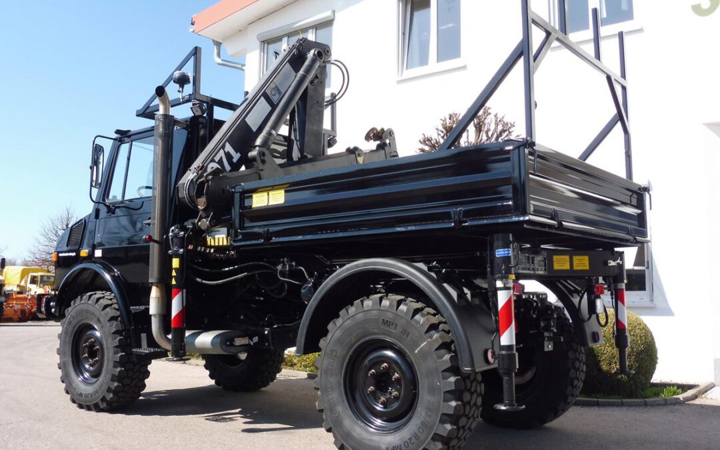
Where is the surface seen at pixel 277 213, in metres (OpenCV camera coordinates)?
(-0.66, -0.09, 5.23)

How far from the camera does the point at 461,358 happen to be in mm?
3982

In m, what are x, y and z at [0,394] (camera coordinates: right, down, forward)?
(-4.19, 1.97, 7.61)

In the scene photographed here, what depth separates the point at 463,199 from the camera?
4.14 metres

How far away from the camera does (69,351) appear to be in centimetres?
675

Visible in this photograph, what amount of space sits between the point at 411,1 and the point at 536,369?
8.09 metres

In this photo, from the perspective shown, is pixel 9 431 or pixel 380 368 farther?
pixel 9 431

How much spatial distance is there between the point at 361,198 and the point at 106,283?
3.54 metres

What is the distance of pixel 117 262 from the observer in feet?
22.2

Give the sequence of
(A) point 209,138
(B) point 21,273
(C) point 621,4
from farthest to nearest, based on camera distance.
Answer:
(B) point 21,273 → (C) point 621,4 → (A) point 209,138

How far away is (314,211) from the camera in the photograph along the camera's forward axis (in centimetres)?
497

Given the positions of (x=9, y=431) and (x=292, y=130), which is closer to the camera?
(x=9, y=431)

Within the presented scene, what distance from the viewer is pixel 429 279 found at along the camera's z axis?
4258mm

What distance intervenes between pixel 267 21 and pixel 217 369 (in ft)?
28.0

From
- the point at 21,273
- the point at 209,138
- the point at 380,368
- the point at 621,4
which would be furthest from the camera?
the point at 21,273

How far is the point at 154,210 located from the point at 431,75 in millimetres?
6046

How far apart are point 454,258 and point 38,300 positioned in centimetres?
530

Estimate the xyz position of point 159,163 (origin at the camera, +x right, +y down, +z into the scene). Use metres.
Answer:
(-1.91, -0.58, 6.21)

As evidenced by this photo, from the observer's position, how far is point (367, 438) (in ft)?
14.4

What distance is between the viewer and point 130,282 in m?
6.61

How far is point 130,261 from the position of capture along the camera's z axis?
6.66 meters

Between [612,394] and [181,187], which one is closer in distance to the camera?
[181,187]

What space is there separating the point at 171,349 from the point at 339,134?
6724 mm
